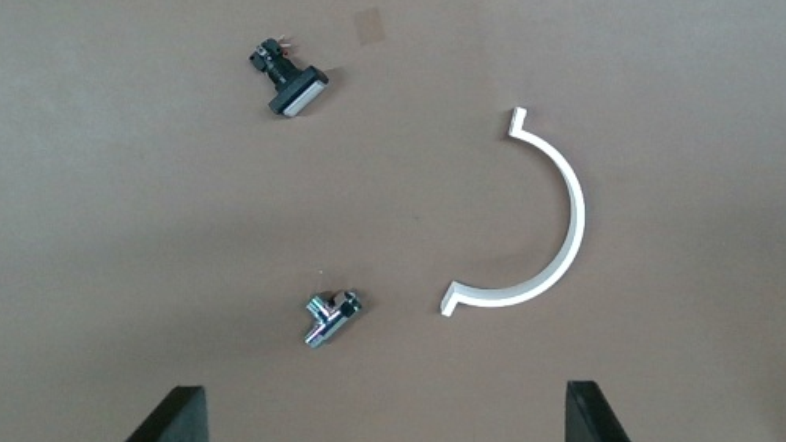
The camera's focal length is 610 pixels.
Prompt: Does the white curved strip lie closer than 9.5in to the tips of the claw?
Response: No

